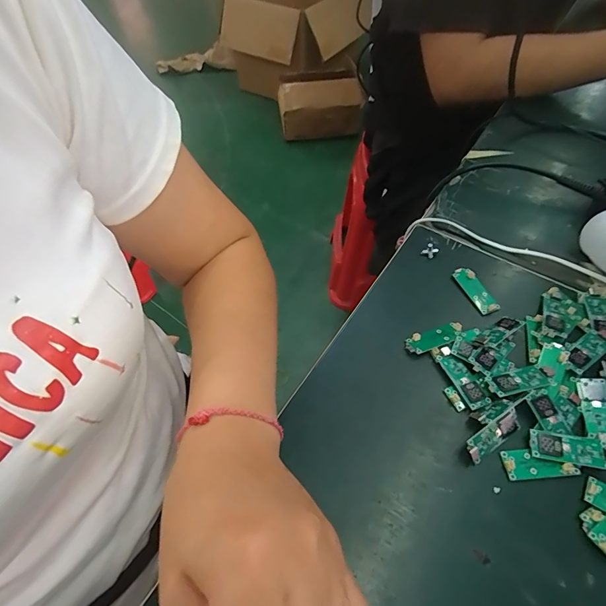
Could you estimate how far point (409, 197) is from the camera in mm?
768

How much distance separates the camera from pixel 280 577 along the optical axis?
0.358 feet

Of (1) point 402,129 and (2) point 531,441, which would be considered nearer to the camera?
(2) point 531,441

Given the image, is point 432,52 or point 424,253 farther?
point 432,52

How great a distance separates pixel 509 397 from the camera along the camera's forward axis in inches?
10.71

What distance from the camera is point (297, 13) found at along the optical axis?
1568 mm

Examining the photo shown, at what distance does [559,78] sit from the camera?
1.752 ft

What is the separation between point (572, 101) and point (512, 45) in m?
0.166

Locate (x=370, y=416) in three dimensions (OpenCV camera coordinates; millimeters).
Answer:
(51, 86, 283)

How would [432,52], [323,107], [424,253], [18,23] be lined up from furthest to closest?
[323,107]
[432,52]
[424,253]
[18,23]

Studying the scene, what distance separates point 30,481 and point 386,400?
0.223 m

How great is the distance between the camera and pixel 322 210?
1.463m

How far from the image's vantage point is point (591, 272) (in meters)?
0.342

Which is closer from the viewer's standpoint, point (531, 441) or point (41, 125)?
point (41, 125)

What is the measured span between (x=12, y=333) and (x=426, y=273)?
1.046 feet

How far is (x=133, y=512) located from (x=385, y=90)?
0.761m

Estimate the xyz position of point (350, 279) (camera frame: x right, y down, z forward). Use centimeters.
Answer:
(14.8, -7.4, 117.2)

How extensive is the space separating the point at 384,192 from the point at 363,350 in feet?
1.976

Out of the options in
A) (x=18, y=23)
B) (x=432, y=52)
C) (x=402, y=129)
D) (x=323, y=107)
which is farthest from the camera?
(x=323, y=107)

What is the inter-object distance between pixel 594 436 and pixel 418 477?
12.6cm

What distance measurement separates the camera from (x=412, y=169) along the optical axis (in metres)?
0.719

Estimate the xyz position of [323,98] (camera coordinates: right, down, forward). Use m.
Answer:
(0.087, -0.883, 1.608)

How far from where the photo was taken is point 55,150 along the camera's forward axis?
0.530 feet
